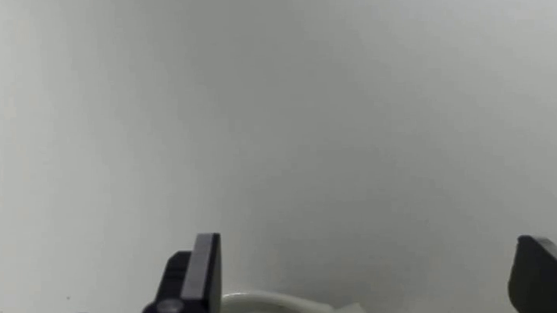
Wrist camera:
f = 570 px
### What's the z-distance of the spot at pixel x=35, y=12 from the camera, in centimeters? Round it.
Estimated at 29 cm.

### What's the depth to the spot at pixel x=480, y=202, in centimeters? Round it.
About 31 cm from the camera.

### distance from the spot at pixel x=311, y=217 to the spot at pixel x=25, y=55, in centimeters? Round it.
That's roughly 17 cm.

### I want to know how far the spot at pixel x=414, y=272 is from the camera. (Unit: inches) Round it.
Estimated at 12 in.

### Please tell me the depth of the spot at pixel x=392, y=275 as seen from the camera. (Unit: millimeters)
Maybe 317 mm.

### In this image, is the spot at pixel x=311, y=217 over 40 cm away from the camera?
No

